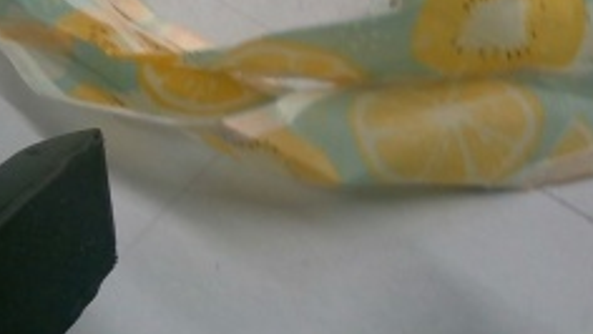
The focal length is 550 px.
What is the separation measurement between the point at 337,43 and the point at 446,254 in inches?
2.43

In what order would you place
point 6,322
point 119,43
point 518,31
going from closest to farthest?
point 6,322
point 518,31
point 119,43

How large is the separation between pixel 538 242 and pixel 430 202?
1.16 inches

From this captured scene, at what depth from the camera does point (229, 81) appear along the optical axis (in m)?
0.15

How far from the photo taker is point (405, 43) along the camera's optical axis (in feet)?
0.45

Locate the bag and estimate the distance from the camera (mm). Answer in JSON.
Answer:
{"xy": [501, 13], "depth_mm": 133}

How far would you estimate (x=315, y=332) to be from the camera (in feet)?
0.46

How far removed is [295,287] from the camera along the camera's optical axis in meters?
0.14

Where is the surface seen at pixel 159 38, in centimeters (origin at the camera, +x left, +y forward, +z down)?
(4.7, 19.0, -4.5)

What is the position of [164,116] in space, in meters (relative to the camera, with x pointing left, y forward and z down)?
(0.037, 0.157, -0.015)

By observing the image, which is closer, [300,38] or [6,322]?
[6,322]

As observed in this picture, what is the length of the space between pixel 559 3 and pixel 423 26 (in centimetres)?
3.7

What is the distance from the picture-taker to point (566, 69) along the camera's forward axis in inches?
5.52

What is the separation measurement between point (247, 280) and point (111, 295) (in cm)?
3.7

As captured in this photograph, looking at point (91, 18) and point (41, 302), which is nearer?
point (41, 302)

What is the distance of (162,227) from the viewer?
159 millimetres

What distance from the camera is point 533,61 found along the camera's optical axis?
0.14m

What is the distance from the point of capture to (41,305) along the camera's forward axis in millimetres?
74
